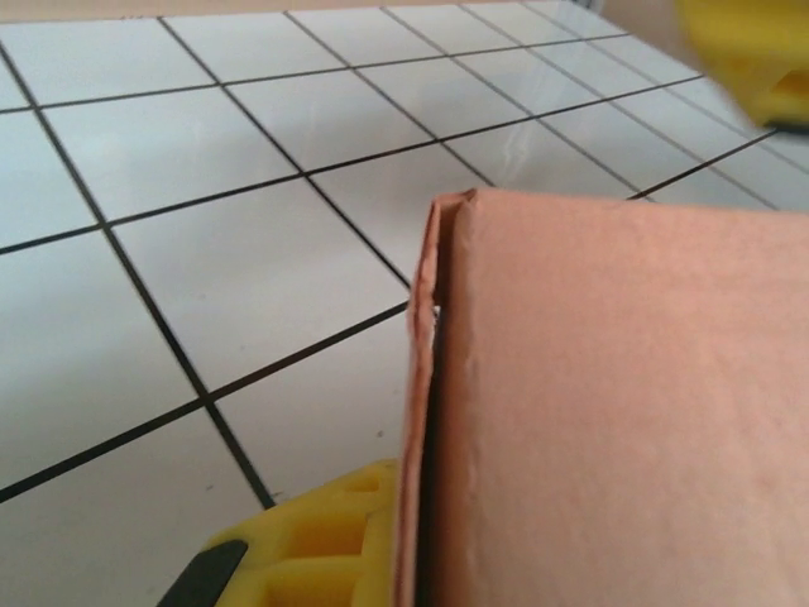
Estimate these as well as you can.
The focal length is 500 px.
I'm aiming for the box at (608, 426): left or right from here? right
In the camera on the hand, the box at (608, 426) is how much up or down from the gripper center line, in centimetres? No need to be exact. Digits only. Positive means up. 5
